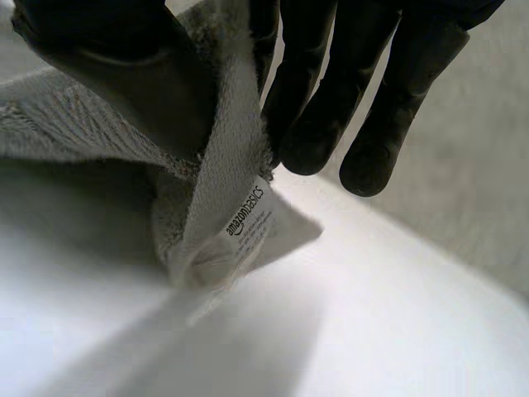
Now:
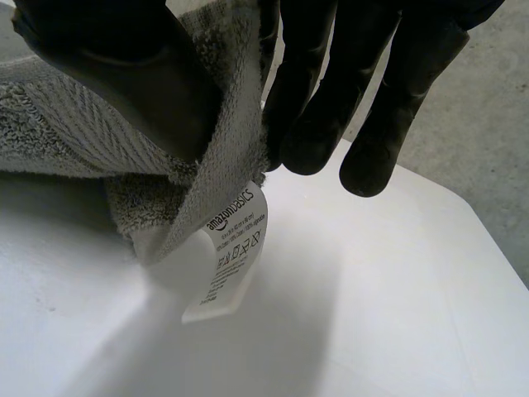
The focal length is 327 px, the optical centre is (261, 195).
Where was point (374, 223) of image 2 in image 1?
[445, 342]
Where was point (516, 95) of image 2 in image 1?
out of view
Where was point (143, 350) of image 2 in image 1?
out of view
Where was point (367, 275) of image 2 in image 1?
out of view
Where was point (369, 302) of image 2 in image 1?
out of view
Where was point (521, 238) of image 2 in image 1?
out of view
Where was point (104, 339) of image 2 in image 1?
out of view
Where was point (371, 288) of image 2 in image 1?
out of view
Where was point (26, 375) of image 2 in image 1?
out of view
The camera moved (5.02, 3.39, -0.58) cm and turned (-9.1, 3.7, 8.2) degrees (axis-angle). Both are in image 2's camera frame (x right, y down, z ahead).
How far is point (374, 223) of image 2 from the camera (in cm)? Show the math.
Match in image 1: (445, 342)
Lens distortion: small
Corrected for the turn = (445, 342) rotated by (9.1, -3.7, -8.2) degrees = (424, 256)
Parallax in x = 424 − 374 = 50 px
Pixels from centre = 424 − 261 = 163 px
Depth = (focal length × move right − pixels from centre × move ahead) ÷ parallax = (327 × 5.02 − 163 × (-0.58)) ÷ 50 = (1641.54 − (-94.54)) ÷ 50 = 1736.08 ÷ 50 = 34.7 cm
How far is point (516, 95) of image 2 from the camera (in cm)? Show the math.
Match in image 1: out of view, so can't triangulate
Estimated depth ≈ 55.5 cm
